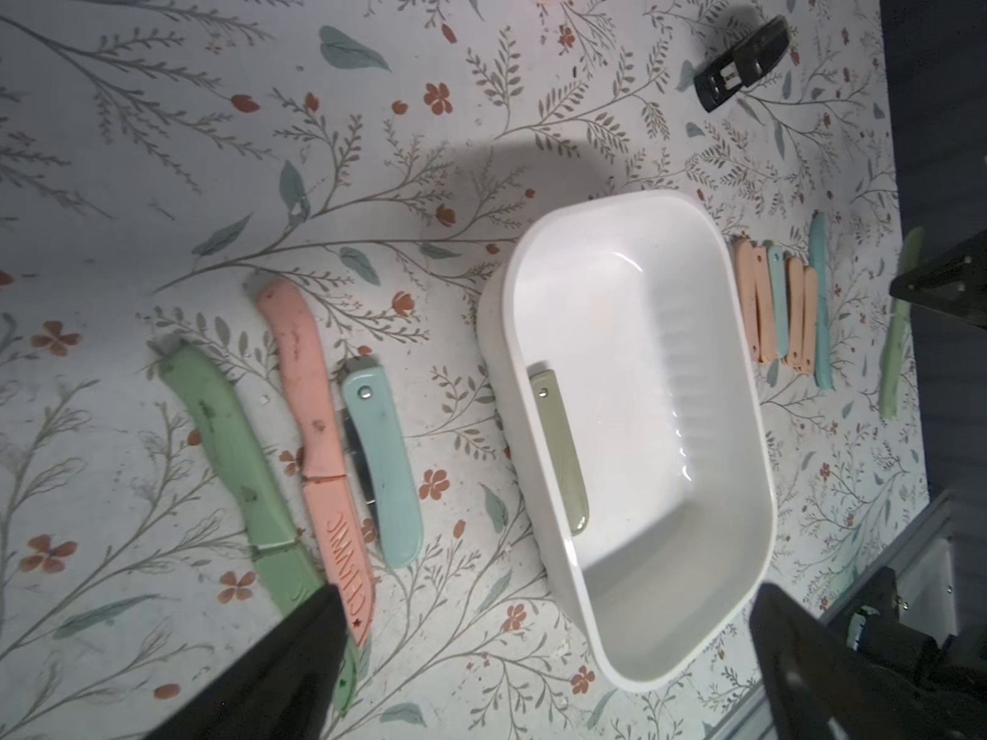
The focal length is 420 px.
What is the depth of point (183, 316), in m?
0.17
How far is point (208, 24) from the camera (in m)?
0.18
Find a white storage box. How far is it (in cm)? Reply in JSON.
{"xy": [647, 383], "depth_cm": 30.4}
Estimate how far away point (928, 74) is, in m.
0.51
